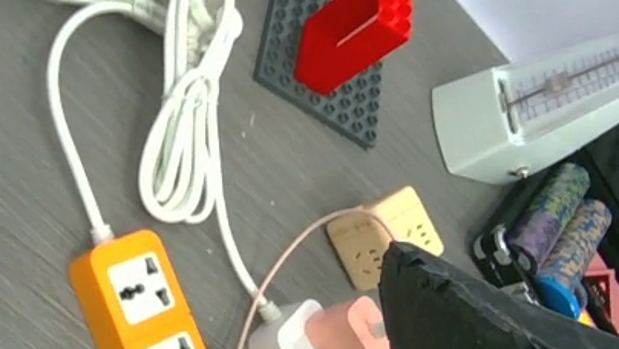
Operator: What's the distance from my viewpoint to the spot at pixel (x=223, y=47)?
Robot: about 44.5 centimetres
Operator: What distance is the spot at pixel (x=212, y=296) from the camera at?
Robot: about 43.4 centimetres
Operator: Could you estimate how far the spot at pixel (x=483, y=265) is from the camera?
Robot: about 63.7 centimetres
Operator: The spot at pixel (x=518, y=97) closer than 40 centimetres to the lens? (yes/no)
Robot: no
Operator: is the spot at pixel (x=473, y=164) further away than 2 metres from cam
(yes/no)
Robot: no
